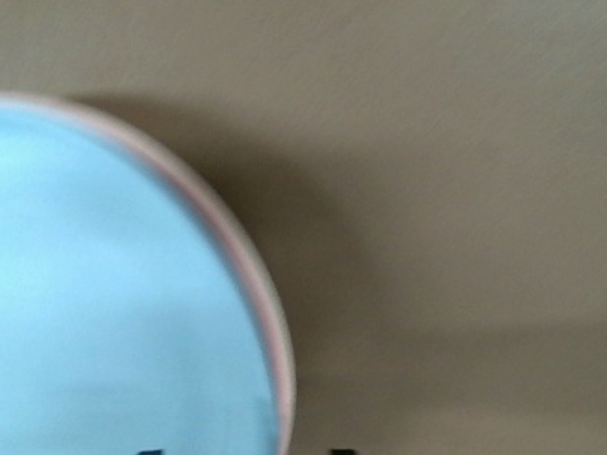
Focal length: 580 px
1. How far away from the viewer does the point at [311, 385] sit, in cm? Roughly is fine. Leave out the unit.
21
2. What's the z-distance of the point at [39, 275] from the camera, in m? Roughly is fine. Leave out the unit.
0.21
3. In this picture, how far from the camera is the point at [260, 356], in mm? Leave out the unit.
183
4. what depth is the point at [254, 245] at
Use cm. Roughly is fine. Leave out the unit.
20
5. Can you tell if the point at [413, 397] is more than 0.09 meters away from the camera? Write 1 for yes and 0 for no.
1
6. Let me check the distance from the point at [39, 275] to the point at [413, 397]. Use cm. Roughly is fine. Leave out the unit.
14
